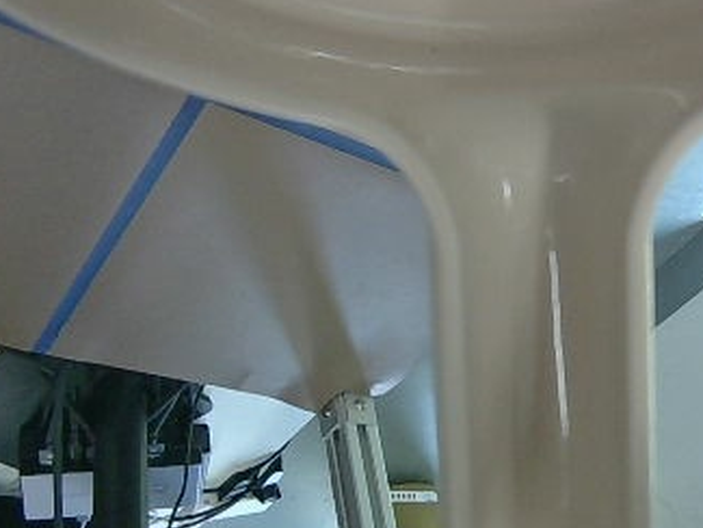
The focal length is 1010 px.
How much is the distance from the surface at <297, 332> to the surface at <163, 293>?
Answer:
96 mm
what depth is the surface at <297, 332> at
Answer:
680 mm
Measure how far the surface at <377, 516> and the surface at <102, 245> are from each other.
Answer:
260 mm
What's the depth of the surface at <102, 245> in this frame?
Answer:
592 mm
